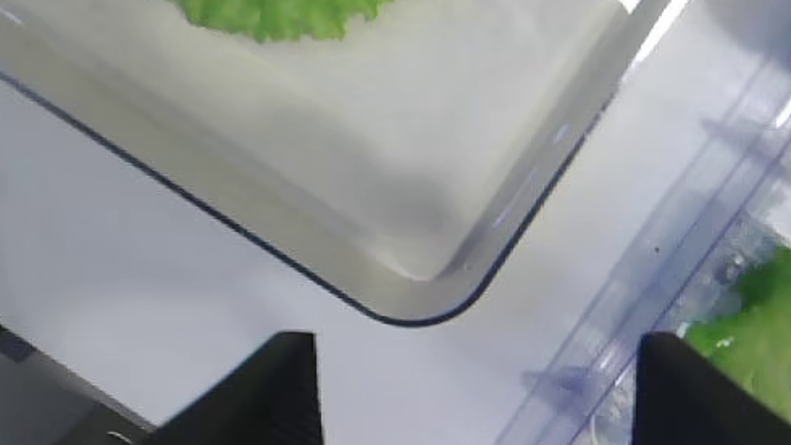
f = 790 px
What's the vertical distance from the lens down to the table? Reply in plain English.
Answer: The camera is 271 millimetres above the table.
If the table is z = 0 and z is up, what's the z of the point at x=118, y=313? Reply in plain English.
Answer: Measured up from the table, the point at x=118, y=313 is at 0 millimetres.
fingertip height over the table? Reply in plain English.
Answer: The fingertips are 155 millimetres off the table.
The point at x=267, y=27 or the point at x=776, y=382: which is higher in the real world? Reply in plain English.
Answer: The one that's higher is the point at x=776, y=382.
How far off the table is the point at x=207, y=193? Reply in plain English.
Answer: Relative to the table, the height of the point at x=207, y=193 is 18 millimetres.
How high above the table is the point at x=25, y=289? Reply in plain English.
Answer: The point at x=25, y=289 is 0 millimetres above the table.
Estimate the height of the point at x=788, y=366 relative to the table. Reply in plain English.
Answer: The point at x=788, y=366 is 56 millimetres above the table.
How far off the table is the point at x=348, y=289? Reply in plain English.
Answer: The point at x=348, y=289 is 23 millimetres above the table.
